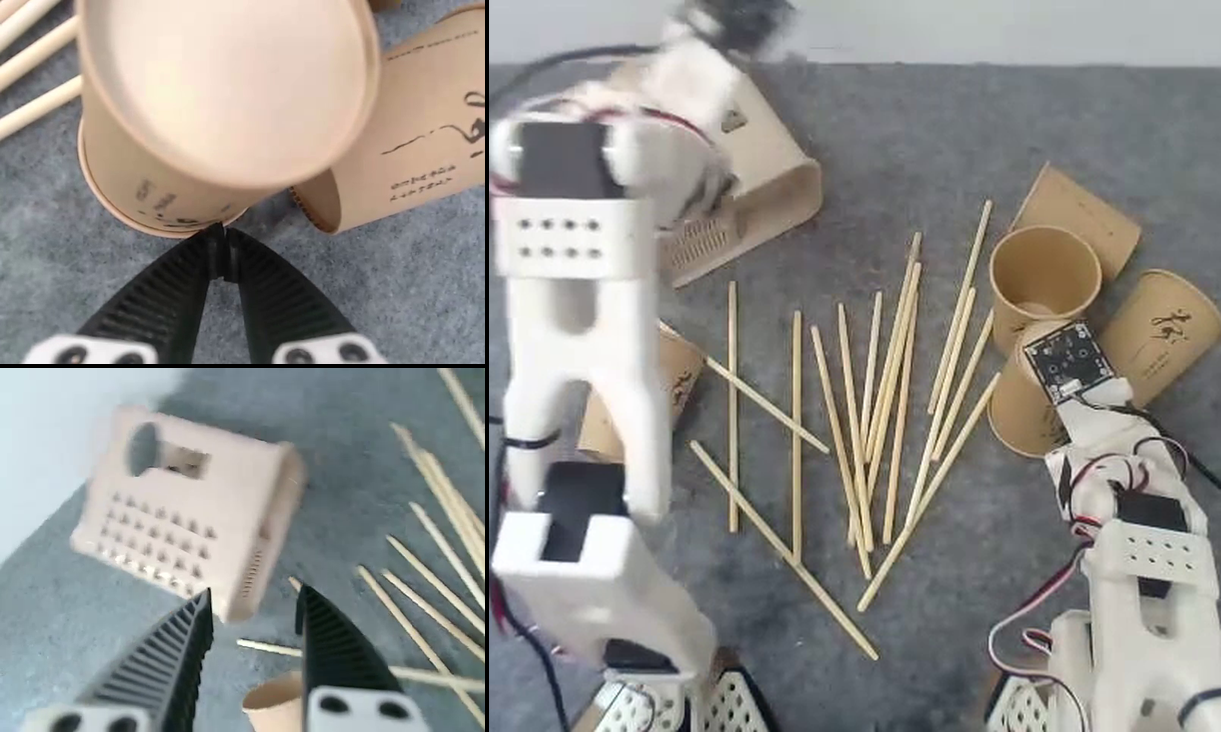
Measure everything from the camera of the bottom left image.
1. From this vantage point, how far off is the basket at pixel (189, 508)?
About 26.8 cm
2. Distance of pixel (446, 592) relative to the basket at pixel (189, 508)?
About 20.5 cm
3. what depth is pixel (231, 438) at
About 26.3 cm
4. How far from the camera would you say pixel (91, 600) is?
About 38.0 cm
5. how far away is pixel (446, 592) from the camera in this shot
About 25.6 cm
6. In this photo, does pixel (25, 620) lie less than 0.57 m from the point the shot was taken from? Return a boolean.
True
